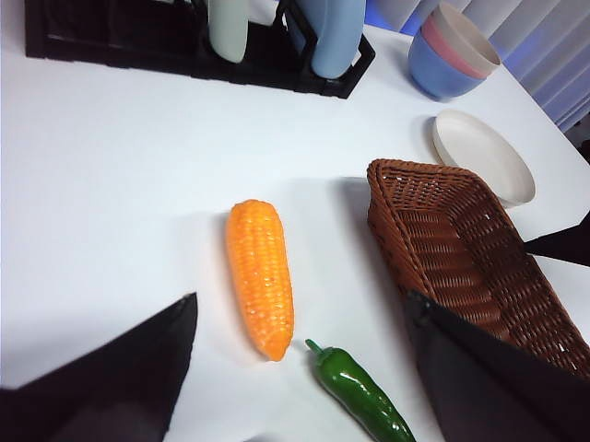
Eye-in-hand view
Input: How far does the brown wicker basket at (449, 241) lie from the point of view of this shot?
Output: Looking through the camera, the brown wicker basket at (449, 241) is about 49.6 centimeters away.
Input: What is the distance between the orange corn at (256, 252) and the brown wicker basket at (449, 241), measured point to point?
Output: The orange corn at (256, 252) and the brown wicker basket at (449, 241) sit about 26.6 centimeters from each other.
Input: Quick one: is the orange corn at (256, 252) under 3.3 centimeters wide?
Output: no
